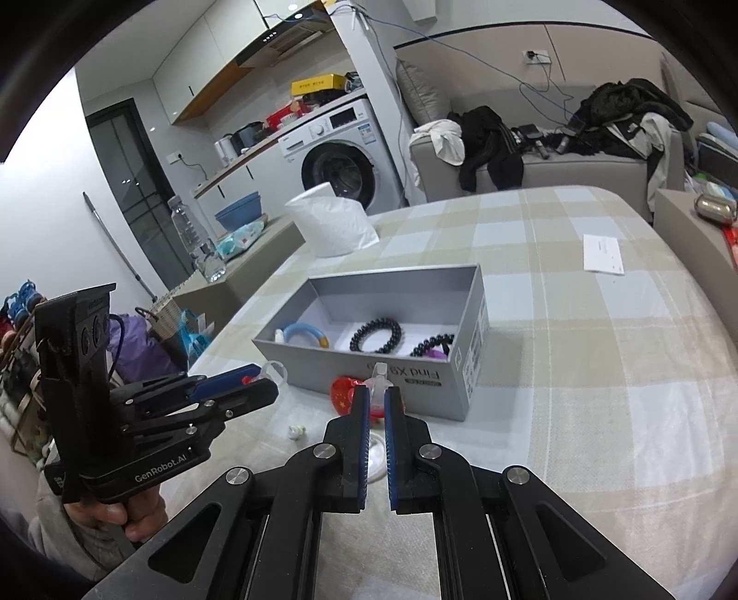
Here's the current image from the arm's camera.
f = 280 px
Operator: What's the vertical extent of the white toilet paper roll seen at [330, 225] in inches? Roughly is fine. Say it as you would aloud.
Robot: four inches
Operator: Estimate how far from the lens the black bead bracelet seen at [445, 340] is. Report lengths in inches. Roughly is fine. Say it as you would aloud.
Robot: nine inches
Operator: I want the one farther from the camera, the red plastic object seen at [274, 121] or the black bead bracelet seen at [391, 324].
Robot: the red plastic object
